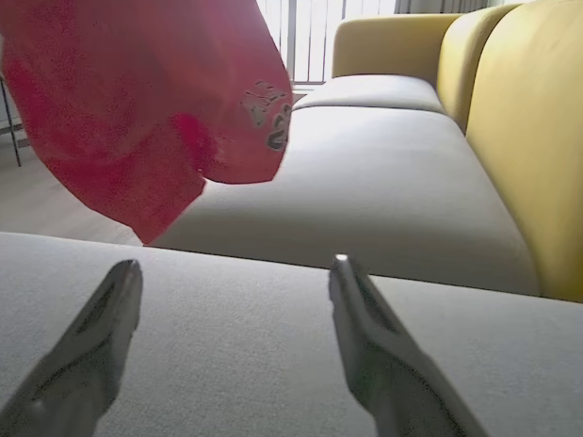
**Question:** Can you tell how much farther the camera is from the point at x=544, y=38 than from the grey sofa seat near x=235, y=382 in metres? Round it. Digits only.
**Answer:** 0.47

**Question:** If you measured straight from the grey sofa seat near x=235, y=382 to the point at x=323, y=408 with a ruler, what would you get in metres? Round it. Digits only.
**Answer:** 0.06

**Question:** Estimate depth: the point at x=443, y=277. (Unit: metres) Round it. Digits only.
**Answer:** 0.61

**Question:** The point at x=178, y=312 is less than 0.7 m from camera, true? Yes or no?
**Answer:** yes

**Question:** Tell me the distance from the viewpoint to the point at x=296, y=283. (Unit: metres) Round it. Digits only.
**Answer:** 0.45

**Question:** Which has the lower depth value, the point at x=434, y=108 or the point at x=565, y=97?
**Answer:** point at x=565, y=97

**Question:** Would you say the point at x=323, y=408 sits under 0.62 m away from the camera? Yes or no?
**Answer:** yes

